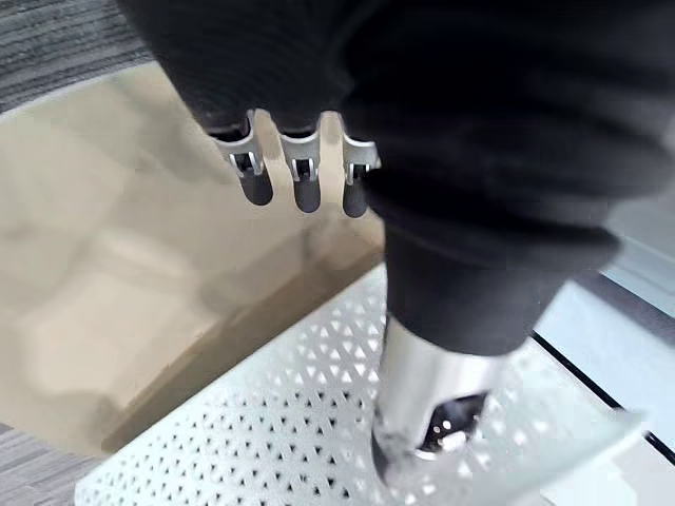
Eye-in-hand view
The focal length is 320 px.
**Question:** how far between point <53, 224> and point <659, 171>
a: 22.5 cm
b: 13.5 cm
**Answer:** a

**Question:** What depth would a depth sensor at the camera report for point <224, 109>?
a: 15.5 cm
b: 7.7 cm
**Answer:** b

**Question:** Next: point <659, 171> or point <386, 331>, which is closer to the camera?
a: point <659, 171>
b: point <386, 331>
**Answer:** a

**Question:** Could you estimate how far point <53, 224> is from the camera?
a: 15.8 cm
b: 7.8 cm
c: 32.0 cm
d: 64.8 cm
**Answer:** a

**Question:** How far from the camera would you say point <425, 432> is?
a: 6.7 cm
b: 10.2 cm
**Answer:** a

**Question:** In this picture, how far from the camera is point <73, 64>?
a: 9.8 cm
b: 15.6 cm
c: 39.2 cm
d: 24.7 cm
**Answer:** b

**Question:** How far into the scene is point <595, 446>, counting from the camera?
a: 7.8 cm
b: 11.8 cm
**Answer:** b

